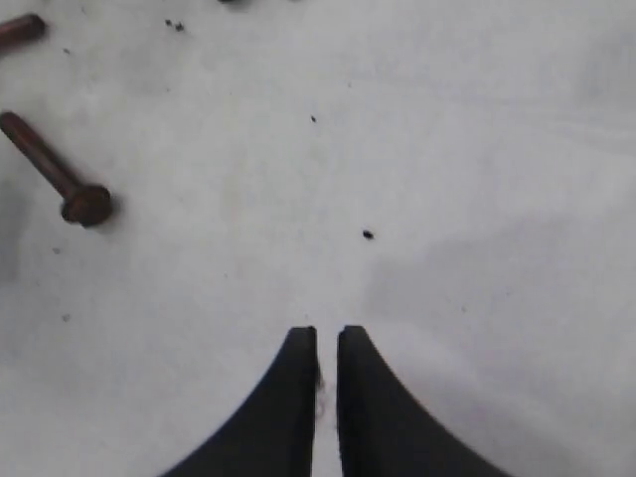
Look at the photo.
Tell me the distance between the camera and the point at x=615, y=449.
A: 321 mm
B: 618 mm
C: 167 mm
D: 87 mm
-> C
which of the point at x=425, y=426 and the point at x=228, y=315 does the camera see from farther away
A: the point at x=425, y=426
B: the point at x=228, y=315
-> B
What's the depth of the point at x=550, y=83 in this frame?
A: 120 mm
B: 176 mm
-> B
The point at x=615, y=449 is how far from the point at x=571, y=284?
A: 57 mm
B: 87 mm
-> A
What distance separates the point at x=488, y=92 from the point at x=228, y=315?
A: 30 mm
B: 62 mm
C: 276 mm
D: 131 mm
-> D
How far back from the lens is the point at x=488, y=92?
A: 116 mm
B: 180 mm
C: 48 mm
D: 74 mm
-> B
